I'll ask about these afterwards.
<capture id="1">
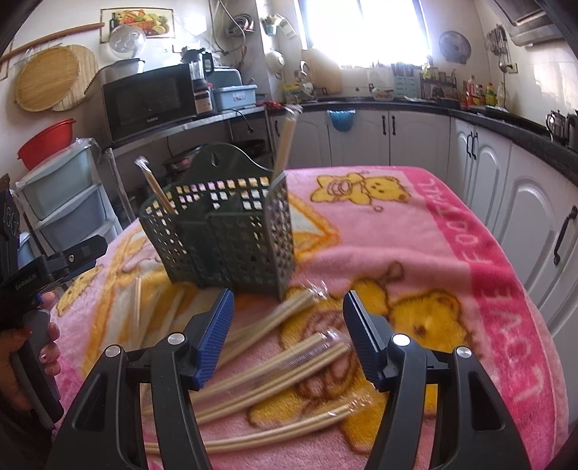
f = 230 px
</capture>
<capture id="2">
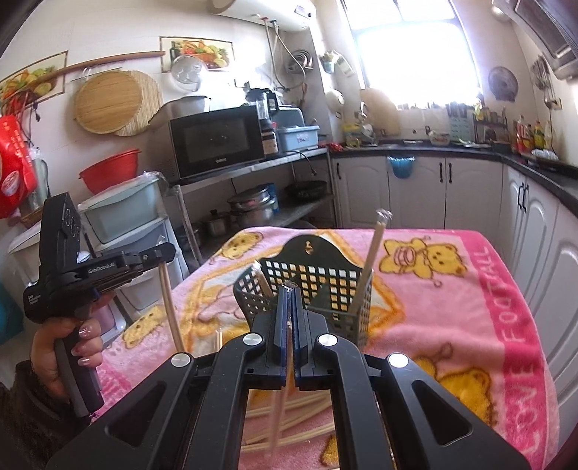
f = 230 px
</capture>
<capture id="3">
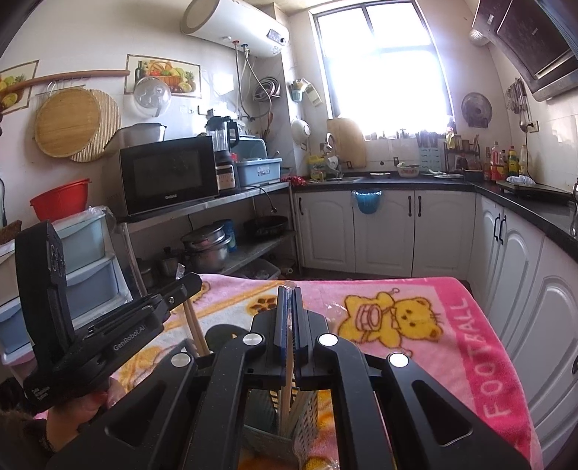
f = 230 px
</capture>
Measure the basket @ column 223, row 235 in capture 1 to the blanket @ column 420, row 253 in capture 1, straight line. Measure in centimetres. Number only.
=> 23.8
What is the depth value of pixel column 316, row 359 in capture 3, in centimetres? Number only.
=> 7.4
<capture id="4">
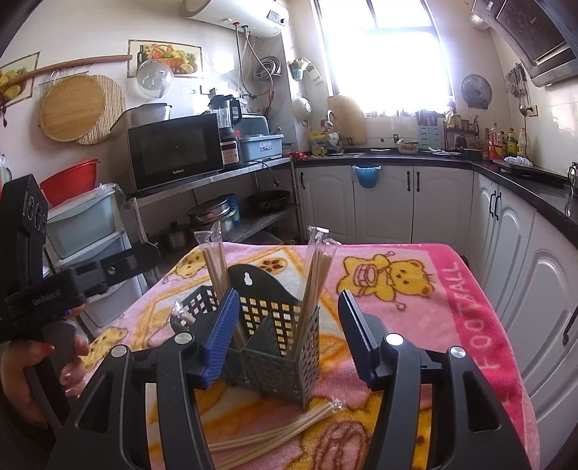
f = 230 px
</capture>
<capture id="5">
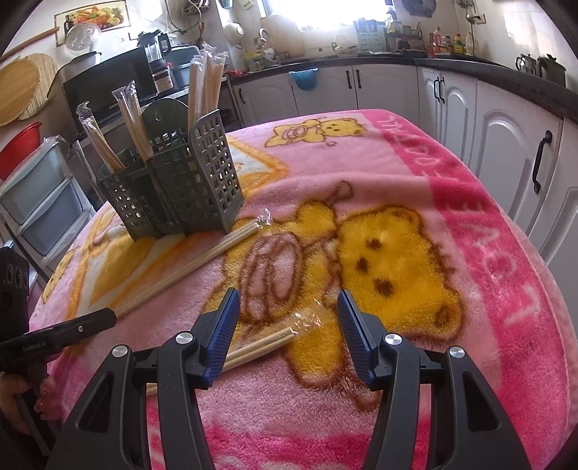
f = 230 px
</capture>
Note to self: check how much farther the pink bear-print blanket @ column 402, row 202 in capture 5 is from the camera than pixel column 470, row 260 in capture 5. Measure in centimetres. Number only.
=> 6.9
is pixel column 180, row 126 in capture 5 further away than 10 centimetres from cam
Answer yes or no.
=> yes
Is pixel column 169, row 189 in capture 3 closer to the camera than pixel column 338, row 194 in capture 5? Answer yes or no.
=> no
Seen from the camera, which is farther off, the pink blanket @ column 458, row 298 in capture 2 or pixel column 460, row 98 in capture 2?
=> pixel column 460, row 98 in capture 2
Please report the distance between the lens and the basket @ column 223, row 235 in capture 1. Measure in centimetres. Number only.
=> 21.8
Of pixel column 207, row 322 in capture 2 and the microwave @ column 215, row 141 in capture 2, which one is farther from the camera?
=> microwave @ column 215, row 141 in capture 2
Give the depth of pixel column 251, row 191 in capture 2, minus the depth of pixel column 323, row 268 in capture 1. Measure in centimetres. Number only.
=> 95.4
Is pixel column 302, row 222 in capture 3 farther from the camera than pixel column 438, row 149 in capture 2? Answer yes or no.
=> yes
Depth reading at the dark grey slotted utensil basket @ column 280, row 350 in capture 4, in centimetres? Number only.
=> 28.5
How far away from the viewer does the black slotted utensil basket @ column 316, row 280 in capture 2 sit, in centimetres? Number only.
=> 31.9
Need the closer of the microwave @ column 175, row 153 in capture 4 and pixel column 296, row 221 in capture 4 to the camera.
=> microwave @ column 175, row 153 in capture 4
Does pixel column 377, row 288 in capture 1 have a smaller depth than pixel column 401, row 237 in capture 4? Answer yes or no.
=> yes
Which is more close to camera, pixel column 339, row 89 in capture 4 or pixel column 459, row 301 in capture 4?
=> pixel column 459, row 301 in capture 4
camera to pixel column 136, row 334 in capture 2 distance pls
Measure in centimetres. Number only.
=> 37.9
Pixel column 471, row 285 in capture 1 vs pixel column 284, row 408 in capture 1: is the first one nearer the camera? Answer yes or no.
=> no
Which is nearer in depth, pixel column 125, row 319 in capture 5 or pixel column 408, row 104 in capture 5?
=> pixel column 125, row 319 in capture 5
